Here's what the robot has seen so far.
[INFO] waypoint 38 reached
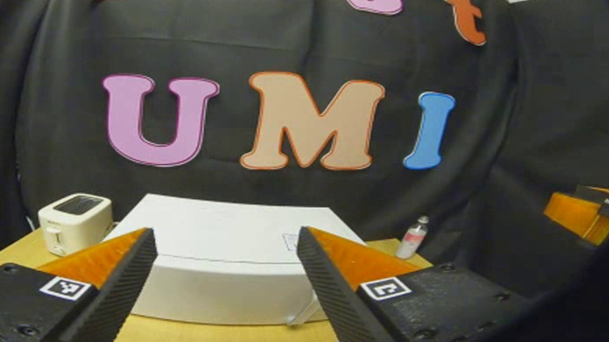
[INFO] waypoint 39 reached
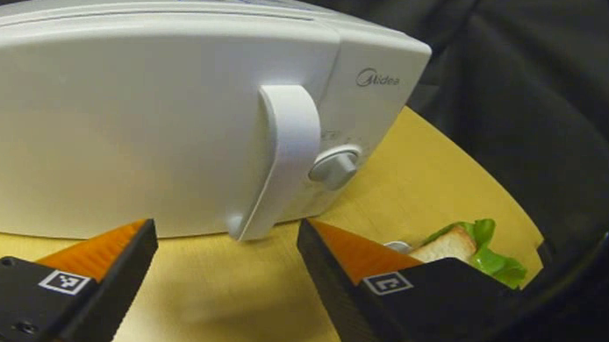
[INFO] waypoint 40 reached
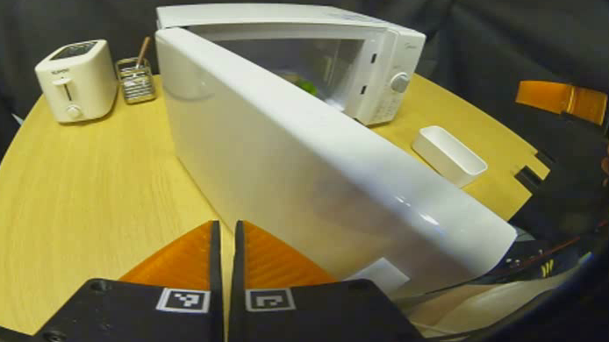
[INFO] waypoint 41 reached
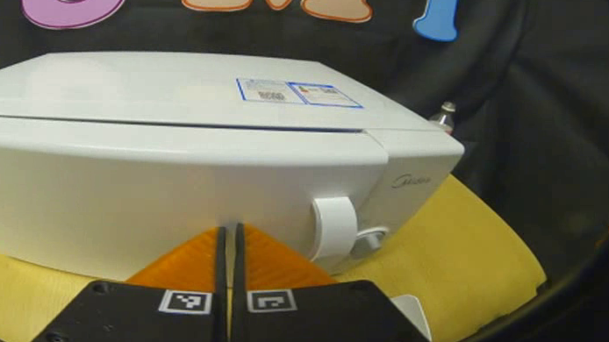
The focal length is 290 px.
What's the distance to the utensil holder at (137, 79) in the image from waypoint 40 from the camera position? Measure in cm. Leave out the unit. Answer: 47.0
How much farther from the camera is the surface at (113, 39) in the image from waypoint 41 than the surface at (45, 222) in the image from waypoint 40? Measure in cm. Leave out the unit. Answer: 11.0
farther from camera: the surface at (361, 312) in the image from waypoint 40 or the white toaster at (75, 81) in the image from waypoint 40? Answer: white toaster at (75, 81) in the image from waypoint 40
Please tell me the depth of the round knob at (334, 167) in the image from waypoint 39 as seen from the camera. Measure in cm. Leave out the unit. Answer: 19.5
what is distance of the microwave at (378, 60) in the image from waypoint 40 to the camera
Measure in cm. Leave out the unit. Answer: 41.2
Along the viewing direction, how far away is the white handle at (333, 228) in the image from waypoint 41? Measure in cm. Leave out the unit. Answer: 14.6
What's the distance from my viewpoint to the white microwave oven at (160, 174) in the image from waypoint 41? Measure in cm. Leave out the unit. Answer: 10.8
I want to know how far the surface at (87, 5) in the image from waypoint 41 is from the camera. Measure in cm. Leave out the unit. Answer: 28.7
